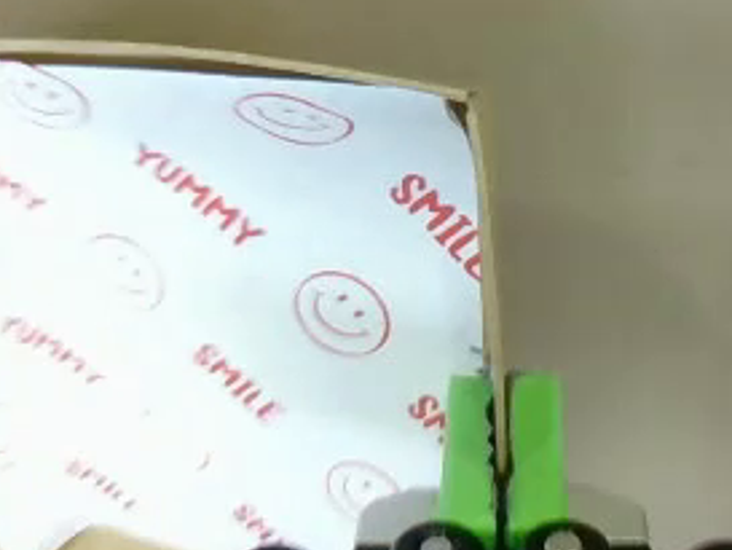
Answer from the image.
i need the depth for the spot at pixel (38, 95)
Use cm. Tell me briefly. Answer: Approximately 15.3 centimeters.
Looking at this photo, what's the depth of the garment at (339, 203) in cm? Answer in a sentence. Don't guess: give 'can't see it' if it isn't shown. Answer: can't see it
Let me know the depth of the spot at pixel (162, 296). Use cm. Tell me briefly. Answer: About 17.2 centimeters from the camera.
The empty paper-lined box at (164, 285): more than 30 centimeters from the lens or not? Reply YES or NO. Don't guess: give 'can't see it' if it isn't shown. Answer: NO
